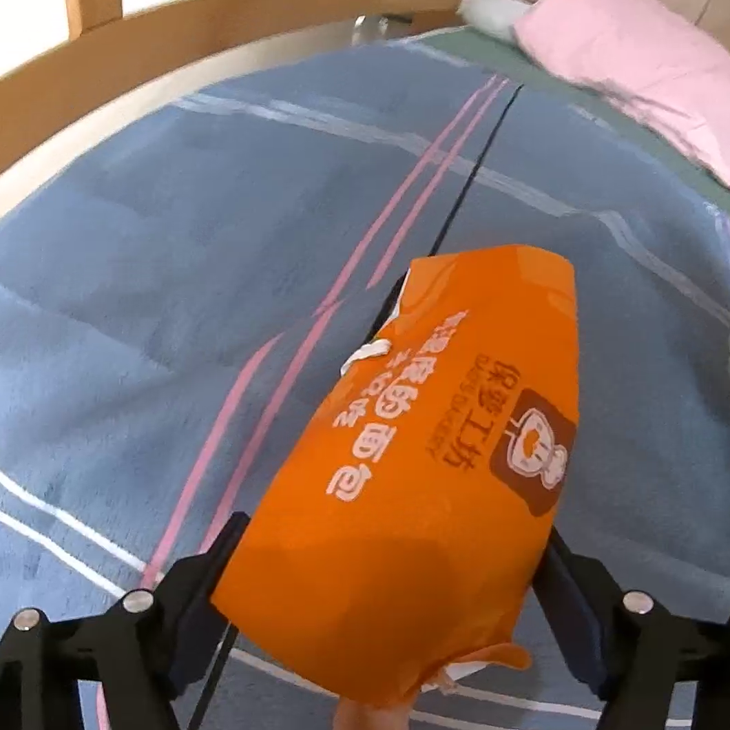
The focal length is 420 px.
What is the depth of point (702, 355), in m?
0.230
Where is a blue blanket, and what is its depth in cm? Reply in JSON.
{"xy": [128, 255], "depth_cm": 17.6}
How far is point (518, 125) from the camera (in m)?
0.320
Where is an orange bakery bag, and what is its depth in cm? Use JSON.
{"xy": [425, 462], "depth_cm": 8.5}
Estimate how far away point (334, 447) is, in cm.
9.0
